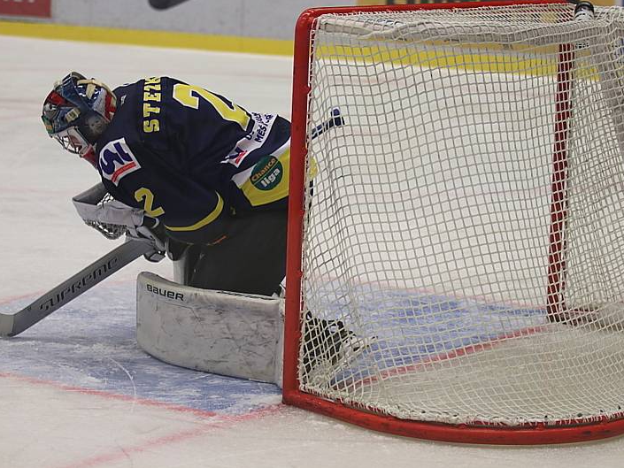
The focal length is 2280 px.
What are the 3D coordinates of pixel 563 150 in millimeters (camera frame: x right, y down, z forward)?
(735, -243, 6654)

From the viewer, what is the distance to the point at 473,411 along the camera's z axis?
5.41 metres

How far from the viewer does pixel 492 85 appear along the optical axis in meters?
5.97

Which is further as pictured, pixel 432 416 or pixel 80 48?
pixel 80 48

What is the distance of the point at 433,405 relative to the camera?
550 centimetres

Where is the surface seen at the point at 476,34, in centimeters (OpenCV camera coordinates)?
(40, -48, 550)

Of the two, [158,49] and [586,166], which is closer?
[586,166]

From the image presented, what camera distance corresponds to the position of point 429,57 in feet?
18.4

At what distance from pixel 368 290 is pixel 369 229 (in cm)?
266

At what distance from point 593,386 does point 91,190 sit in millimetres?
1701

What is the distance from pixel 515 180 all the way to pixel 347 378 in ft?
4.03

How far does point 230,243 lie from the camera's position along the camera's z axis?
6496 mm

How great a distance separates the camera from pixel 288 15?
2480cm

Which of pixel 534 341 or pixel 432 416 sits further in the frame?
pixel 534 341

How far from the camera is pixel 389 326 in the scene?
270 inches

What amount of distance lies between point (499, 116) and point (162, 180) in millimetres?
1282

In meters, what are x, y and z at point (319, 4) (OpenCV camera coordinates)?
(0.08, -2.52, 25.00)

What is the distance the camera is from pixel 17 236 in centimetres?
944

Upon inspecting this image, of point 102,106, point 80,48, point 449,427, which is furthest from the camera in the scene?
point 80,48

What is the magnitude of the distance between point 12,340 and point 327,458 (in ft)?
6.34

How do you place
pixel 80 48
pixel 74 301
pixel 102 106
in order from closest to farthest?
pixel 102 106 < pixel 74 301 < pixel 80 48

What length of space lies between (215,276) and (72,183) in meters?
5.42

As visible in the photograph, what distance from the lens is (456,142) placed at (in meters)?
12.4
